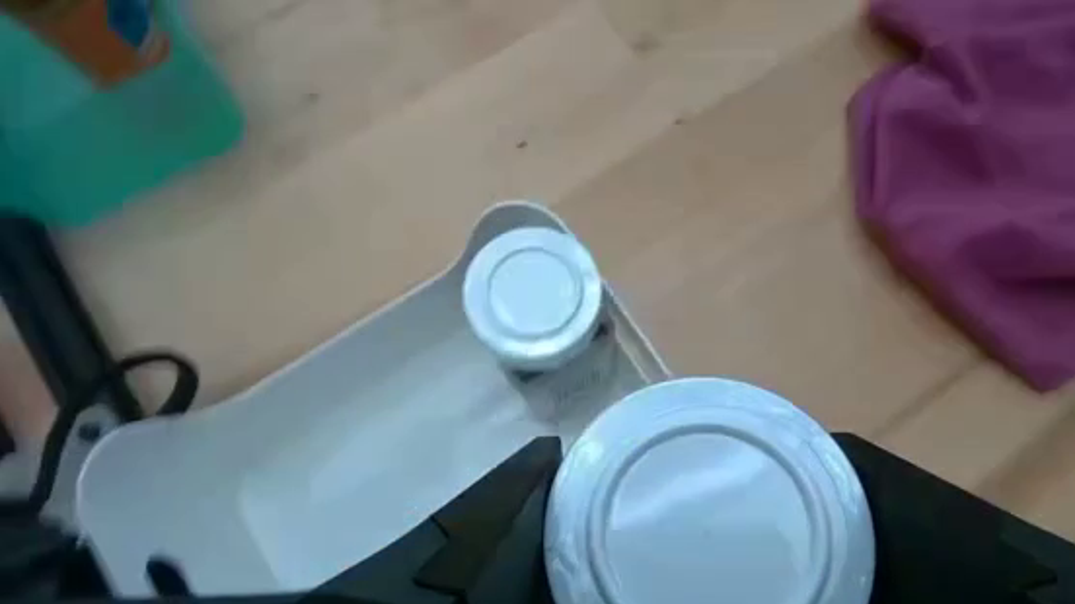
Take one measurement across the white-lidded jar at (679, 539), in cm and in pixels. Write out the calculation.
True size ≈ 4.2 cm
Edge pixels: (546, 539), (871, 539)
Size in pixels = 871 - 546 = 325 px
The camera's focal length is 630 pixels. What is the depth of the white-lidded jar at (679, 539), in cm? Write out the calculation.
Depth = focal length · true size / size in pixels = 630 · 4.2 / 325 = 8.1 cm
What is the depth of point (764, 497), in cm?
8.5
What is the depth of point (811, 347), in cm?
31.9
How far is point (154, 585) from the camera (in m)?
0.224
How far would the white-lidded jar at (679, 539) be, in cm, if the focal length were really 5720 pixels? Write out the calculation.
Depth = focal length · true size / size in pixels = 5720 · 4.2 / 325 = 73.9 cm
